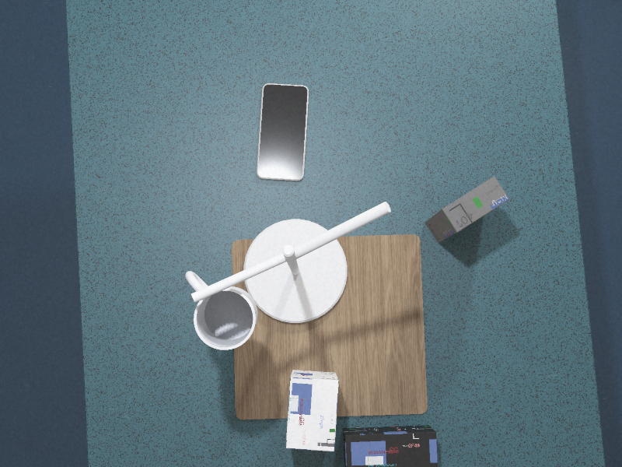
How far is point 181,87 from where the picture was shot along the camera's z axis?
4.351ft

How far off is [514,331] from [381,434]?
26.9 cm

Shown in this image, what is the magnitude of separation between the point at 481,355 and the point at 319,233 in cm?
31.2

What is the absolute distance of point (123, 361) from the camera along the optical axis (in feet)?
4.218

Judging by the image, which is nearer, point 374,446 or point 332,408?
point 332,408

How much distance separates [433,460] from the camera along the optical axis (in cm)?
120.0

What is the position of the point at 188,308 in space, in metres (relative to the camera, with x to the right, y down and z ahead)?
(-0.190, 0.116, 1.293)

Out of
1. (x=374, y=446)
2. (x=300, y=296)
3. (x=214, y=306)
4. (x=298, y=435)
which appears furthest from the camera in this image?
(x=300, y=296)

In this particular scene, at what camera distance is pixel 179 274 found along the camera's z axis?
1298mm

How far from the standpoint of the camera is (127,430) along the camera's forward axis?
1.276 meters

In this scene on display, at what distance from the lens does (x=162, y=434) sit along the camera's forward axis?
1275 mm

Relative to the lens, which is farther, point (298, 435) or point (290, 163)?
point (290, 163)

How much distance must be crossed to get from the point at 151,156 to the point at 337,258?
1.101 feet

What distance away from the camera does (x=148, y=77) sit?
1328 mm

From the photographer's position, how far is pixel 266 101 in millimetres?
1316

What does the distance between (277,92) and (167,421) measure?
537 millimetres

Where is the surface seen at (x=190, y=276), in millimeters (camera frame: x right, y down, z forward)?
(-140, 50, 970)
